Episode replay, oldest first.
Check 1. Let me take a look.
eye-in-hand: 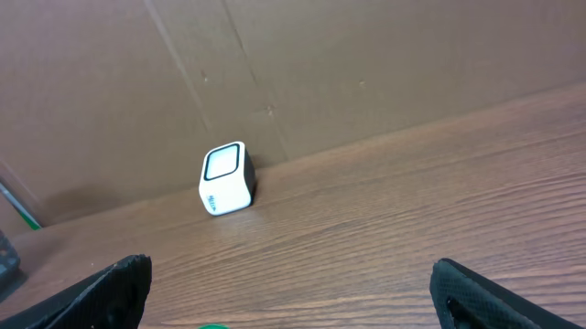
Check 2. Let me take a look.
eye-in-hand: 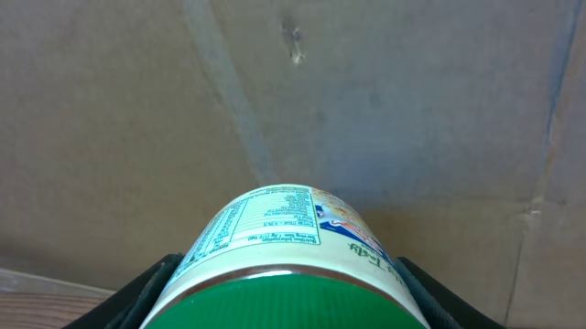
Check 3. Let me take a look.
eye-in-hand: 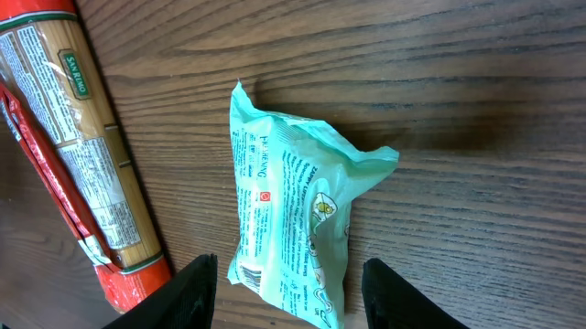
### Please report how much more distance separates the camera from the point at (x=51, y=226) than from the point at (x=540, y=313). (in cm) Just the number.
21.8

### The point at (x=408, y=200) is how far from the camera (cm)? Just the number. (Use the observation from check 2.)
16.8

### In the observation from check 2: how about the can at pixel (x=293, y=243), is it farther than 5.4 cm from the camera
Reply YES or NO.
YES

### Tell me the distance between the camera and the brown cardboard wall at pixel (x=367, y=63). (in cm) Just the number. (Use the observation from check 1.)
54.3

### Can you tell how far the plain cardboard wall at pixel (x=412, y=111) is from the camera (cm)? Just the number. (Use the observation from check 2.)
13.5

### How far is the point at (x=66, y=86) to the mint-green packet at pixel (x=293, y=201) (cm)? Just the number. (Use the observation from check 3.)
18.0

